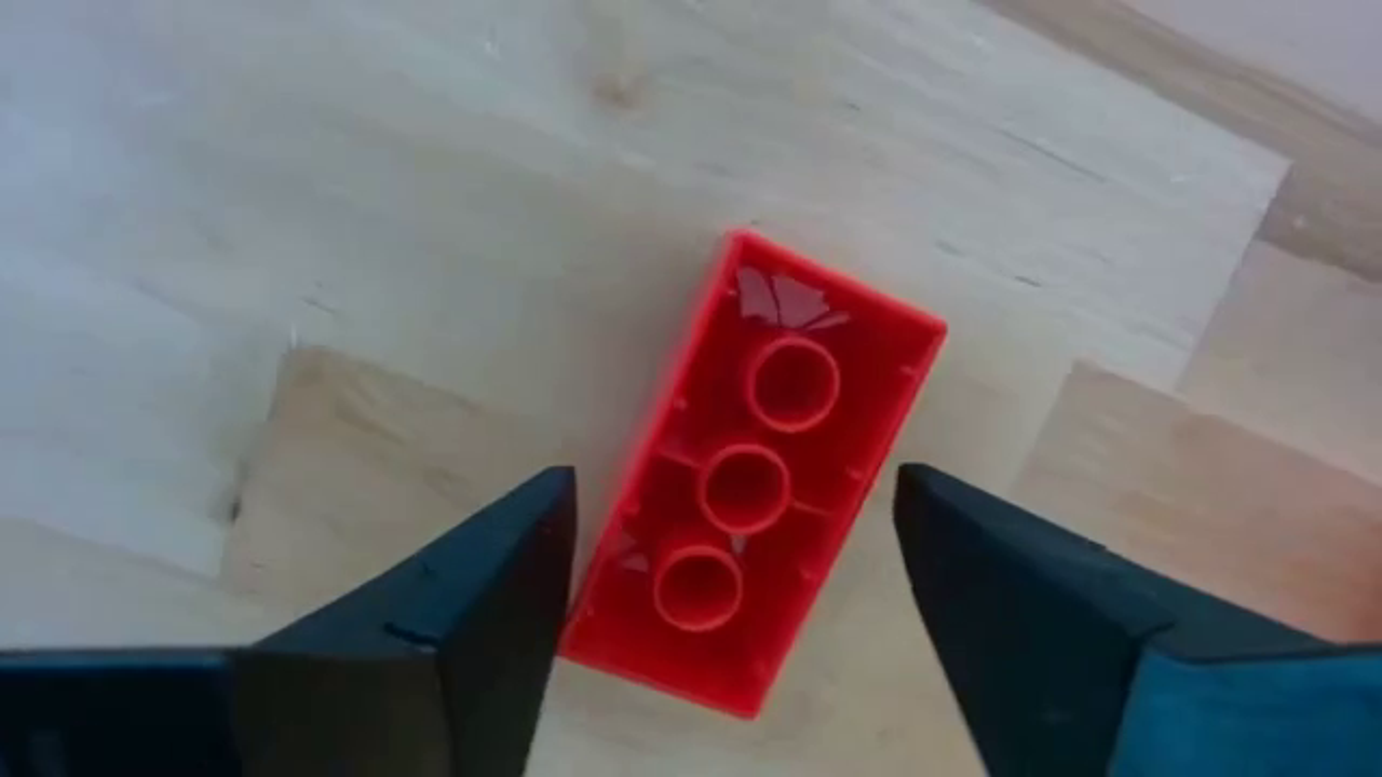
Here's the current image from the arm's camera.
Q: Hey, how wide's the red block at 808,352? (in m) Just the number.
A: 0.03
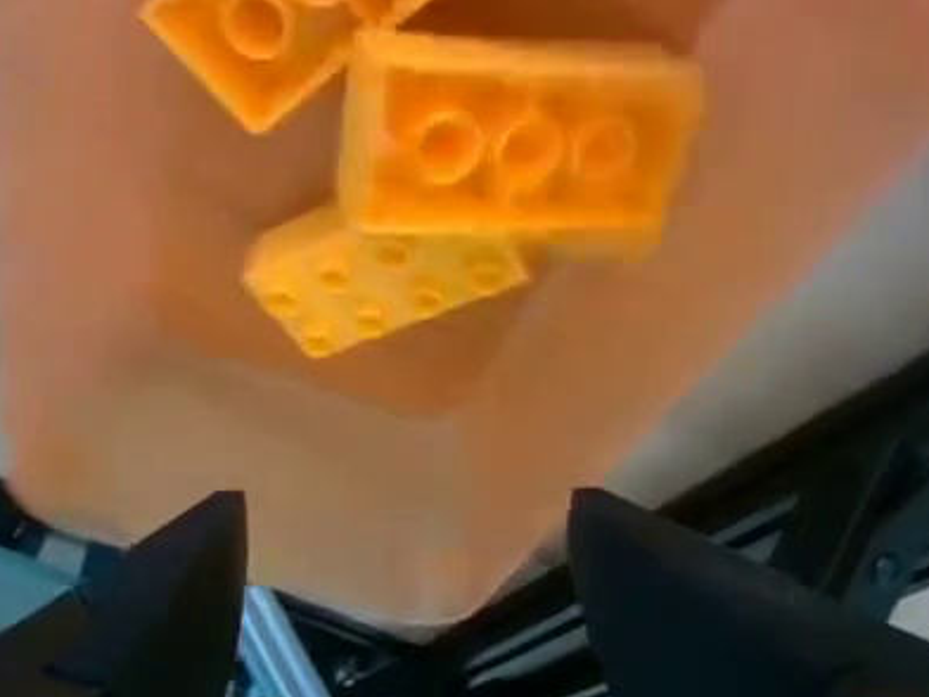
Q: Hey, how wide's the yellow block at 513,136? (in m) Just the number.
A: 0.04
